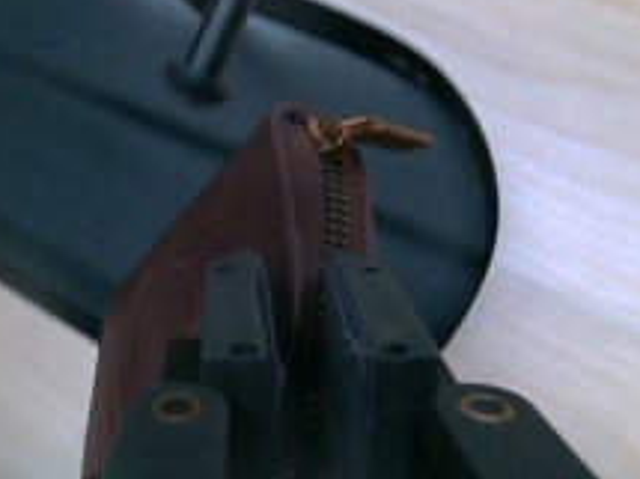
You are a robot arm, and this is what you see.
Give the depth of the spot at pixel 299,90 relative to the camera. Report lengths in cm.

It's roughly 26.5 cm from the lens.

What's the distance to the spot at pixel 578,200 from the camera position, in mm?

Its depth is about 246 mm.

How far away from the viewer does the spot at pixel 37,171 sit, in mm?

Maybe 286 mm.

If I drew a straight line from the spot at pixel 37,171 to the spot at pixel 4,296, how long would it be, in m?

About 0.060 m.

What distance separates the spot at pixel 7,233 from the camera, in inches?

11.3 in, roughly.

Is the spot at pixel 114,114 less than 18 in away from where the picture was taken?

yes

